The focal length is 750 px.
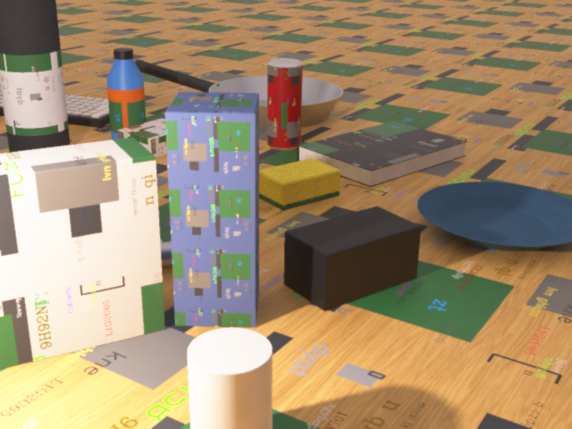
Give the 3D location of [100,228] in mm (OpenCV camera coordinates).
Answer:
(-150, 11, 611)

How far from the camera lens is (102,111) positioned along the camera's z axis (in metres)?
1.30

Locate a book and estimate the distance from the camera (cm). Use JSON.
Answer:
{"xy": [383, 152], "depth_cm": 108.7}

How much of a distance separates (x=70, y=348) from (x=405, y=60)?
1399 mm

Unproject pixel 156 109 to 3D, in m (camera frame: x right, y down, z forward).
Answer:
(-0.237, -0.193, 1.386)

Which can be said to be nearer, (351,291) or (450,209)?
(351,291)

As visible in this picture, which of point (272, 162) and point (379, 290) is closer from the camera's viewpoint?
point (379, 290)

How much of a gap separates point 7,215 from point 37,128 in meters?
0.54

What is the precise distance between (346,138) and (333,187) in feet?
0.64

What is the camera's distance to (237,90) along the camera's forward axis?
4.673 ft

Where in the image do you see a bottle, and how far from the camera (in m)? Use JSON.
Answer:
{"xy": [125, 92], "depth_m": 1.161}

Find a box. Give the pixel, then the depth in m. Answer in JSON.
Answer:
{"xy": [350, 256], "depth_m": 0.705}

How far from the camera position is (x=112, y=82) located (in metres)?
1.16

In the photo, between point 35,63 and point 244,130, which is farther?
point 35,63

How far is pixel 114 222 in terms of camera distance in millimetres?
615

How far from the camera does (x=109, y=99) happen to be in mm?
1177

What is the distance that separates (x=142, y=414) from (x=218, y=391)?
116 mm

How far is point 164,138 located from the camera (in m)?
1.13

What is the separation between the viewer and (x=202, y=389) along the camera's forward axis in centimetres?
48.0

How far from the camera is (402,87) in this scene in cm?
158.3
